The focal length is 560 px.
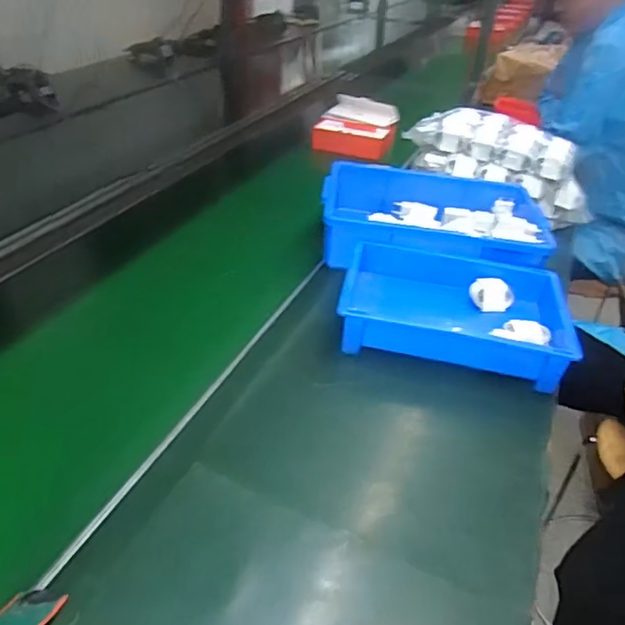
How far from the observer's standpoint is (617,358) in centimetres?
107.4

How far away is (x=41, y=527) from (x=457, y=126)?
100.3cm

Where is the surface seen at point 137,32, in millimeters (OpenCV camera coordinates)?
(-660, -1059, 2129)

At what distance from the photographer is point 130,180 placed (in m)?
1.168

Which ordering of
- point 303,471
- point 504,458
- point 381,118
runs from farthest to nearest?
point 381,118 > point 504,458 > point 303,471

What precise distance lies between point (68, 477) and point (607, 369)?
0.959 m

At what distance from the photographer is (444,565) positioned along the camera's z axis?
0.535 m

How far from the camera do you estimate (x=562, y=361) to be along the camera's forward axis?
70.4 centimetres

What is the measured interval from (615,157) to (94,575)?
145.6cm

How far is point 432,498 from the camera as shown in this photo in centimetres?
60.3

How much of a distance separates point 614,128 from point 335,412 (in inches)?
44.46

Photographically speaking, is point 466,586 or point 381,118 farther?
point 381,118

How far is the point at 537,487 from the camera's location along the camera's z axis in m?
0.624

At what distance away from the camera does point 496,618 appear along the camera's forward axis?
0.497 meters

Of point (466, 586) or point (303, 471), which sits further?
point (303, 471)

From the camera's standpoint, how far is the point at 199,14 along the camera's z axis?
2.212 meters

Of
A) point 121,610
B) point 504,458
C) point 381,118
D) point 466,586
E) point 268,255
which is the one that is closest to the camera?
point 121,610

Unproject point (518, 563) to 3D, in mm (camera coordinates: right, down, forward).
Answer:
(196, 238, 535)

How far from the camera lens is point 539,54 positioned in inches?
70.10

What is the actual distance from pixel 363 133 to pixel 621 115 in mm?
616

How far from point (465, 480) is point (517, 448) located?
9.1cm

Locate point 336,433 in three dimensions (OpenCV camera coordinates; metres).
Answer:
(0.028, 0.142, 0.662)
